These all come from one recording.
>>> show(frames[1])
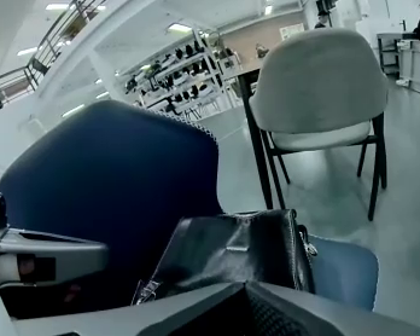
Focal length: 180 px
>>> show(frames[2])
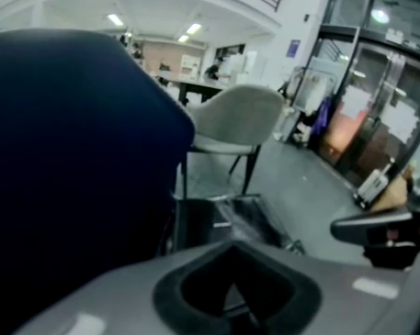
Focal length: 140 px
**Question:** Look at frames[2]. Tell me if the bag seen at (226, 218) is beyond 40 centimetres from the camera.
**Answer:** No.

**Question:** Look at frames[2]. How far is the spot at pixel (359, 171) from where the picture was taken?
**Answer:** Looks like 152 centimetres.

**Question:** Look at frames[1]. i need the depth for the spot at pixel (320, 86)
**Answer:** It's about 37 centimetres away.

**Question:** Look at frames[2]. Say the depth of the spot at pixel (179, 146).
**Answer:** Roughly 31 centimetres from the viewpoint.

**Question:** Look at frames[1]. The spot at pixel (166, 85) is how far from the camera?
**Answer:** Roughly 337 centimetres from the viewpoint.

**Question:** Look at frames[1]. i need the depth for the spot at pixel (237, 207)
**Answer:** Somewhere near 113 centimetres.

